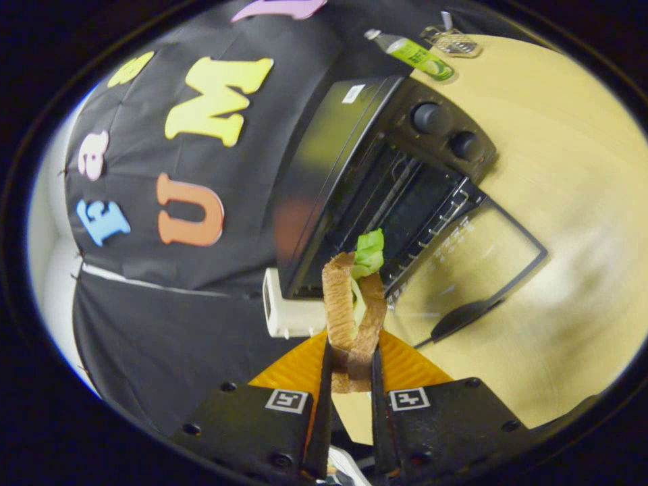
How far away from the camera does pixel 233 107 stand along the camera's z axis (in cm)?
47.3

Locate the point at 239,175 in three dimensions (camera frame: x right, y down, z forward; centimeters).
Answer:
(-27.4, -24.4, 63.9)

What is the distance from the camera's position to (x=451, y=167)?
177mm

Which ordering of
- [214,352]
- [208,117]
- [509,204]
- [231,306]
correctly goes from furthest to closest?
[231,306]
[214,352]
[208,117]
[509,204]

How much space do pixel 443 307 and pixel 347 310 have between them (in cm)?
23.5

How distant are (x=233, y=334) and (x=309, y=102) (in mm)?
1036

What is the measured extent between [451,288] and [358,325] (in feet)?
0.751

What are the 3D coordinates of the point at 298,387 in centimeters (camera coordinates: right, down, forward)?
(-1.3, 6.8, 7.2)

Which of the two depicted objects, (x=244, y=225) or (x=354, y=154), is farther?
(x=244, y=225)

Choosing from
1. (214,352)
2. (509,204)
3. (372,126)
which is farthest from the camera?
(214,352)

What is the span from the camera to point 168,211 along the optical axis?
66.1 cm

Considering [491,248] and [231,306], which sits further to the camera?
[231,306]

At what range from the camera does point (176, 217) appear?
688 mm

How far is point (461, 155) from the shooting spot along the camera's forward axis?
0.162 m

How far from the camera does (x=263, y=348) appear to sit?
85.1 cm

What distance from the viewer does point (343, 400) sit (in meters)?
0.428

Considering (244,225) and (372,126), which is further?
(244,225)

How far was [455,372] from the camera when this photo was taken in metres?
0.214

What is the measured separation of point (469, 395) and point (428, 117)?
0.628 ft

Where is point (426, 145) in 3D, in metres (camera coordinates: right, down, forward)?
(0.084, -0.097, 0.155)

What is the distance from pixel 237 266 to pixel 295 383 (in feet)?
2.968

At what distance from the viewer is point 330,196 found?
19.0cm
